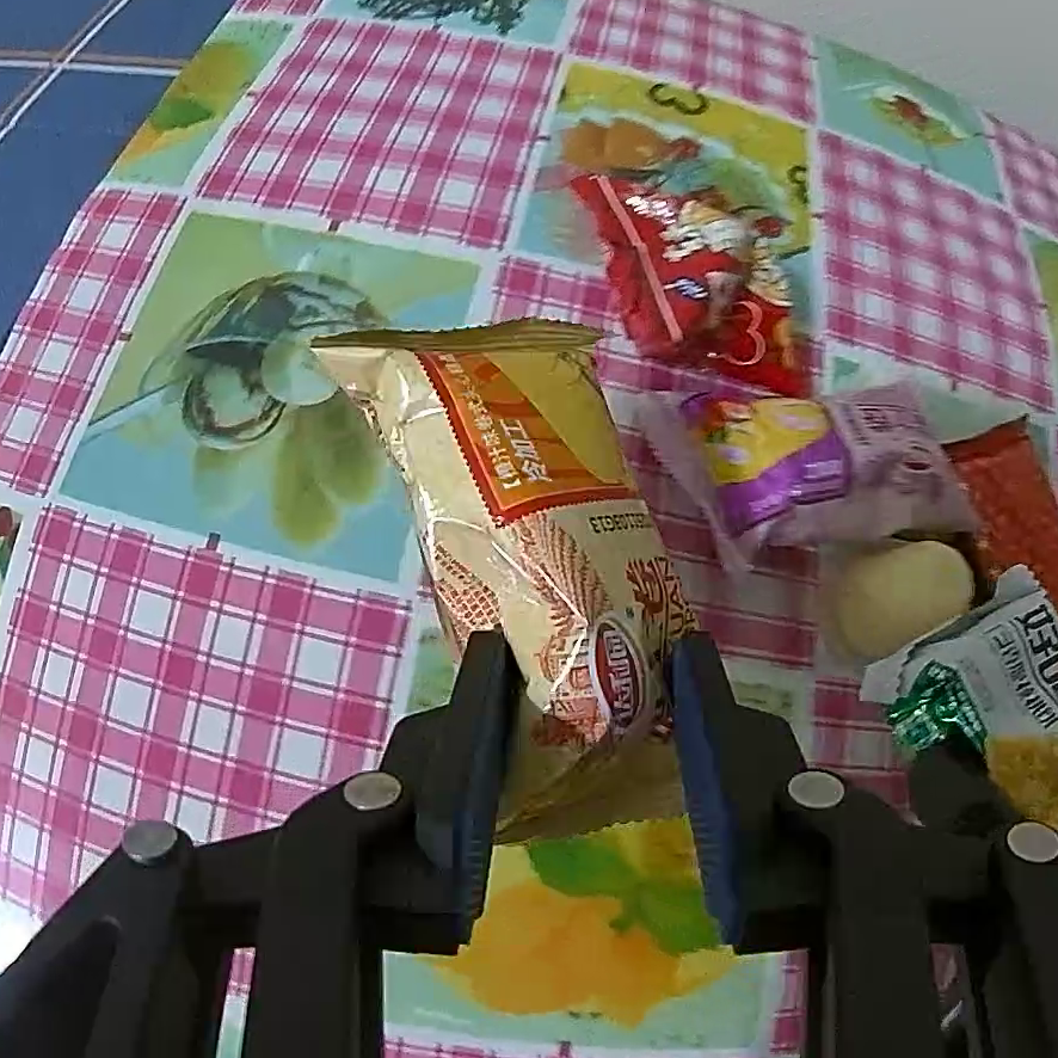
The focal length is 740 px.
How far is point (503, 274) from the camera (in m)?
0.246
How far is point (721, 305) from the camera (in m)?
0.211
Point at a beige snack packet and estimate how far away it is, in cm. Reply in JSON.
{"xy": [542, 548], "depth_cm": 10.8}
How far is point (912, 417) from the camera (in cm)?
22.0
